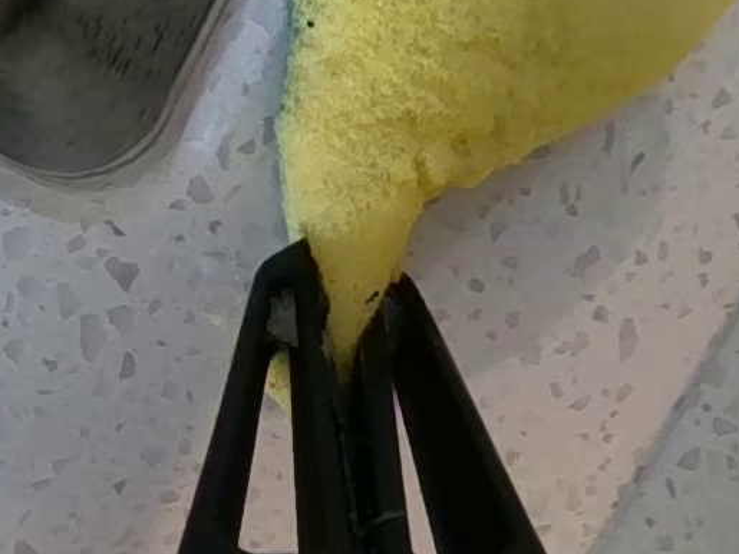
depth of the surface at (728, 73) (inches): 5.9
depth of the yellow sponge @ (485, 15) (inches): 4.7
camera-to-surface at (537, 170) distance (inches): 5.8
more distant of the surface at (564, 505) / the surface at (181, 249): surface at (564, 505)
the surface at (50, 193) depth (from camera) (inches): 4.9
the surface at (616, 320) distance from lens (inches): 6.2
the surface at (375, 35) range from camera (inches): 4.6
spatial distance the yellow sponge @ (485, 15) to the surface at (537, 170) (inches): 1.4
